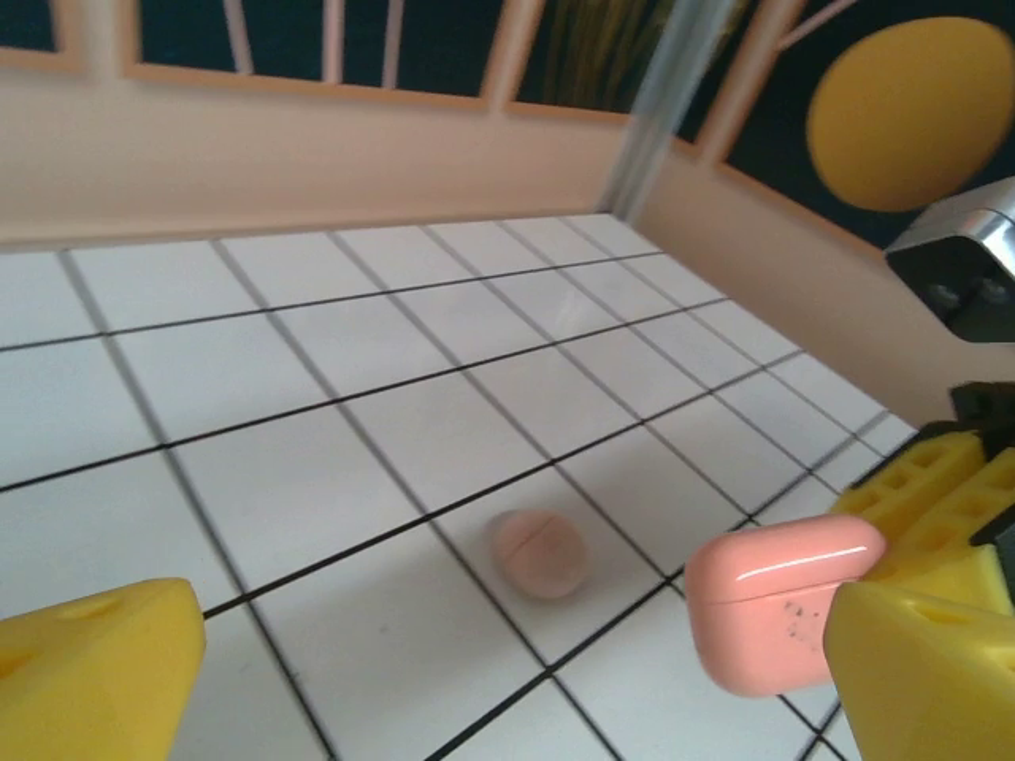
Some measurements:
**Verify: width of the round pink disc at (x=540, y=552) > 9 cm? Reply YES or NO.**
NO

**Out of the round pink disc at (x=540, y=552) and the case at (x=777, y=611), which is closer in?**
the case

